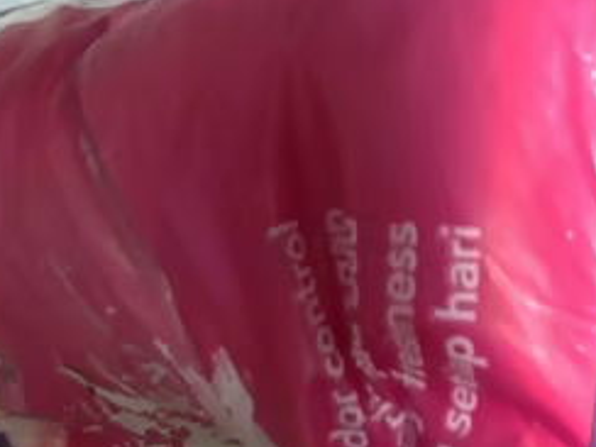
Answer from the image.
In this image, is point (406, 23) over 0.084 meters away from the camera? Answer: no
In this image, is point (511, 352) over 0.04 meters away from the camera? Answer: yes
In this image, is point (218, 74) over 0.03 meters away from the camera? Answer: yes
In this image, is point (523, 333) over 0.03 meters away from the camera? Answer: yes
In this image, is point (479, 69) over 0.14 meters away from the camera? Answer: no
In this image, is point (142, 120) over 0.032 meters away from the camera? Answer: yes
